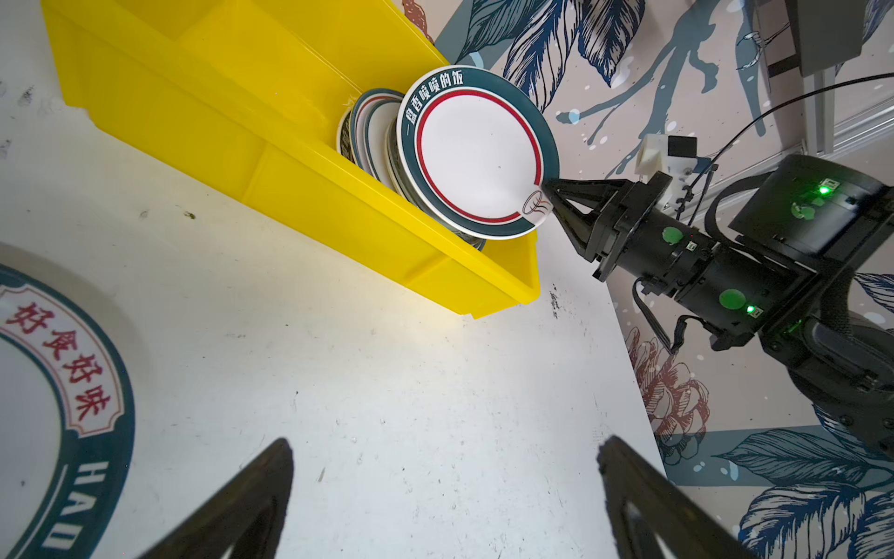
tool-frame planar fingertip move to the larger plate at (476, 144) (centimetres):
4 to the right, then 5 up
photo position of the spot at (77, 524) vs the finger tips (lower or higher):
lower
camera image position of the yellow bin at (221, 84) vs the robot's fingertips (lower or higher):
higher
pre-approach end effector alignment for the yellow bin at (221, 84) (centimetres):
12 to the left, then 10 up
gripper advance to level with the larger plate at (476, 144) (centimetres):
30
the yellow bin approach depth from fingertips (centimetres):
13
